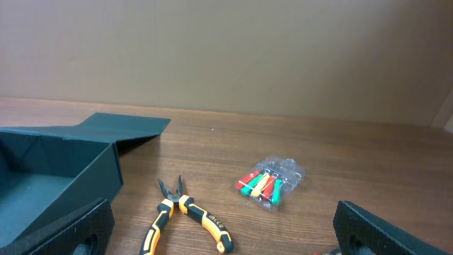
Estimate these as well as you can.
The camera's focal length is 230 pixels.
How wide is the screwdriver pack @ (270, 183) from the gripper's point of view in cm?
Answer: 7.0 cm
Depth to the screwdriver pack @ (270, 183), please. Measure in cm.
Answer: 36.0 cm
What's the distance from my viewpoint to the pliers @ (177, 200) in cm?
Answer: 32.0 cm
